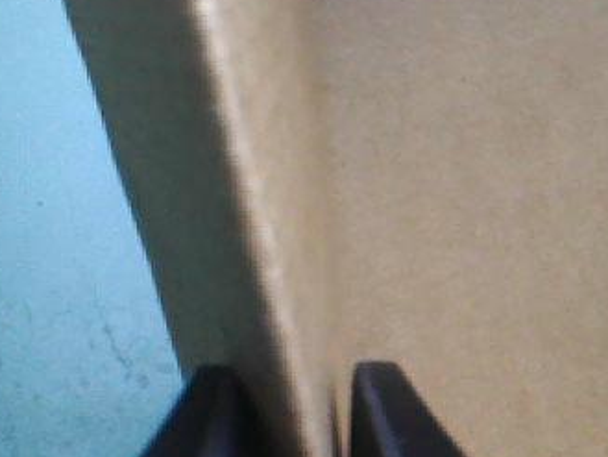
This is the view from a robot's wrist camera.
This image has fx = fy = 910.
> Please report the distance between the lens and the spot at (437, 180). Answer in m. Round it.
The z-distance from the camera to the spot at (437, 180) is 0.19 m.
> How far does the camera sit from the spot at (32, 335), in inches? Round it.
Looking through the camera, the spot at (32, 335) is about 16 in away.
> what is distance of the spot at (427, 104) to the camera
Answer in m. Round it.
The spot at (427, 104) lies at roughly 0.19 m from the camera.
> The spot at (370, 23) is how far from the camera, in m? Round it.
The spot at (370, 23) is at a depth of 0.18 m.
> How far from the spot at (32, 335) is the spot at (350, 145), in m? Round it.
The straight-line distance between the spot at (350, 145) and the spot at (32, 335) is 0.26 m.
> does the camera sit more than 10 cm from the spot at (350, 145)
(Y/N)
Y
